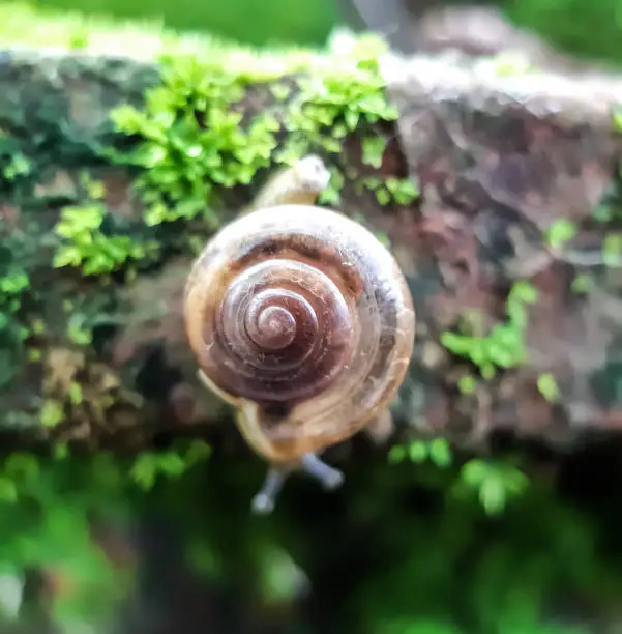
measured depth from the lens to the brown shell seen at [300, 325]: 51 mm
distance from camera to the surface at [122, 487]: 70 mm
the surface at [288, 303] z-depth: 51 mm
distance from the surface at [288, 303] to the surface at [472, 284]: 15 mm
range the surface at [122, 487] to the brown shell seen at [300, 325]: 26 mm
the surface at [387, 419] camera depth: 61 mm
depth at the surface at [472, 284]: 61 mm
